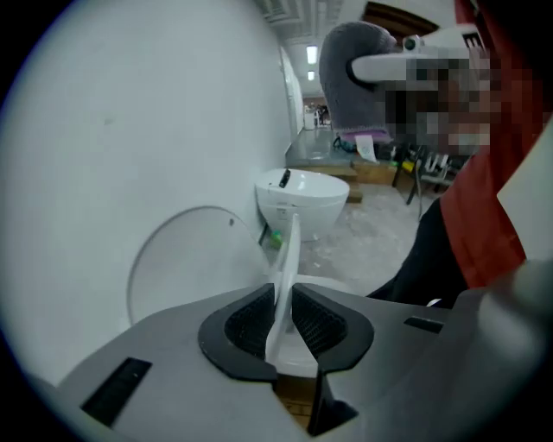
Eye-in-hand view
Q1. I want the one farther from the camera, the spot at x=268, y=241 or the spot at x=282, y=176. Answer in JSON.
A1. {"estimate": "spot at x=268, y=241"}

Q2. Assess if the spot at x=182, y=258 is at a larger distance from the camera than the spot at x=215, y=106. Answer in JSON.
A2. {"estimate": false}

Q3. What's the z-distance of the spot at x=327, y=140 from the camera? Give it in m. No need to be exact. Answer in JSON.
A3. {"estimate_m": 2.53}

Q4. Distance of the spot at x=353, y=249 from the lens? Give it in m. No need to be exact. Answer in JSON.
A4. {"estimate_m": 0.96}

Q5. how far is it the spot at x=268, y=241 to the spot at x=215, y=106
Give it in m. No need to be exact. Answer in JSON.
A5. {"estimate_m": 0.93}

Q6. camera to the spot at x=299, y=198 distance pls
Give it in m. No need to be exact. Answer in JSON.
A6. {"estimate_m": 0.77}

